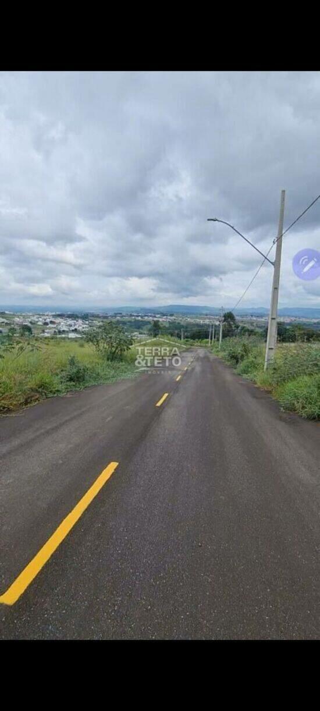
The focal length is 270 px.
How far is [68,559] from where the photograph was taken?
2.12 metres

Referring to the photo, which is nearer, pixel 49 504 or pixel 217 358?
pixel 49 504

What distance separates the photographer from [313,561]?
2166 millimetres

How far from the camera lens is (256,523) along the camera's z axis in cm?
262

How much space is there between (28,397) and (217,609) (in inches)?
264

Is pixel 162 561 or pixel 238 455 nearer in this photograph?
pixel 162 561

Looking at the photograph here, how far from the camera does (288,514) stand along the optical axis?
2.79 m

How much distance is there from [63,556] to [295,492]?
2605 mm

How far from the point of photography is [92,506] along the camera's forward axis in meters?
2.80

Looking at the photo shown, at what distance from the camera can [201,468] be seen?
373 centimetres

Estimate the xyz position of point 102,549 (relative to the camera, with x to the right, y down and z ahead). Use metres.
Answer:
(-0.48, 1.61, 2.23)

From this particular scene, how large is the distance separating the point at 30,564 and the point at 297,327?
11.0 metres

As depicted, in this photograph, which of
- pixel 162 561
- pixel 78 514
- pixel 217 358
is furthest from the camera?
pixel 217 358

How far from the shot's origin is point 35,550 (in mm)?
2191

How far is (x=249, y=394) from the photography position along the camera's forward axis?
9320mm

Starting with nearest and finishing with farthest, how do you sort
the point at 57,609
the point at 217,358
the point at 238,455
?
1. the point at 57,609
2. the point at 238,455
3. the point at 217,358

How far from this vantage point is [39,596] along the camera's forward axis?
5.93 feet

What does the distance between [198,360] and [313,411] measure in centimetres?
1769

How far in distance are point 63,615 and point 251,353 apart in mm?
17087

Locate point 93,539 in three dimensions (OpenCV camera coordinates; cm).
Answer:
(-57, 160, 234)

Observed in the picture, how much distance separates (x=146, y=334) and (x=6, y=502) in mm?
25117

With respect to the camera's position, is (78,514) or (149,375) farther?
(149,375)

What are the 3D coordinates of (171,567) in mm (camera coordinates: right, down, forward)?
(91, 1621, 2062)
